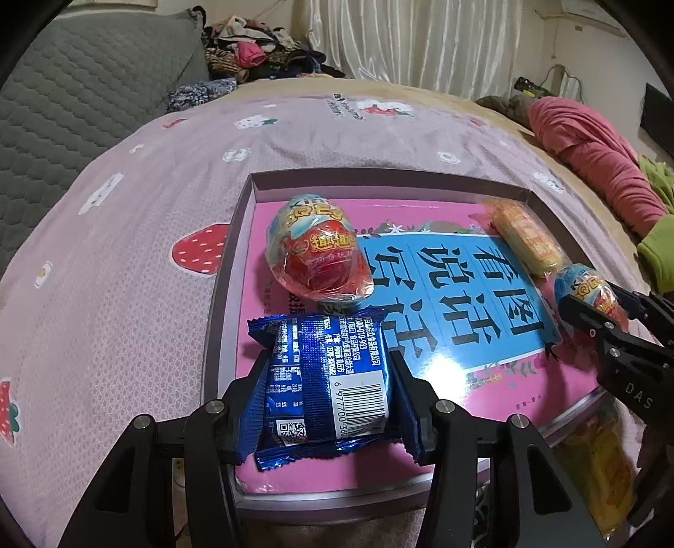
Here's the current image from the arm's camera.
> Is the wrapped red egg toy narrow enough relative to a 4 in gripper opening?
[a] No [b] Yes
b
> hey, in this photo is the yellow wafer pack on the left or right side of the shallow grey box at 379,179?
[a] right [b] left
a
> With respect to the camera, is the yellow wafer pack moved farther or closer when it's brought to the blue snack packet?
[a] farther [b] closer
b
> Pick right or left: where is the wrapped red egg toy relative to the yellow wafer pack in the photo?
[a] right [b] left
b
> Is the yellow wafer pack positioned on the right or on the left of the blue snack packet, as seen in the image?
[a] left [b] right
b
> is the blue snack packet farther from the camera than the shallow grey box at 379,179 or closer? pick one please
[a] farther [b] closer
b
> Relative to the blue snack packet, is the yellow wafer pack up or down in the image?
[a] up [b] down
a
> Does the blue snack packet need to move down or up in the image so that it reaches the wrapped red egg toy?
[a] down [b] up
b
